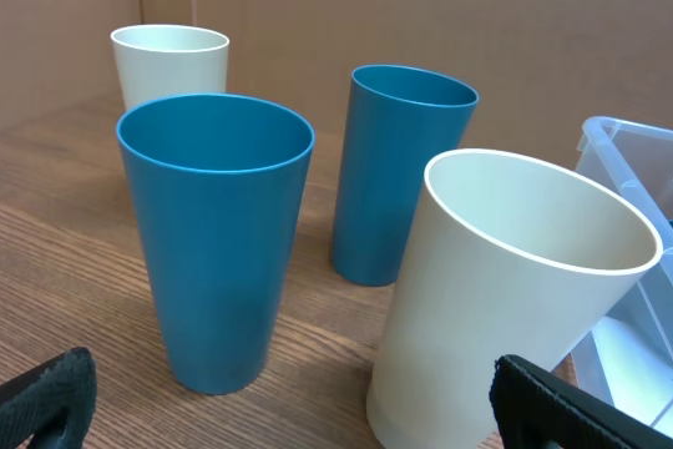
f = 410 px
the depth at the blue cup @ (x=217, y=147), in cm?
23.6
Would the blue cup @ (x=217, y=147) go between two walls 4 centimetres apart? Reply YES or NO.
NO.
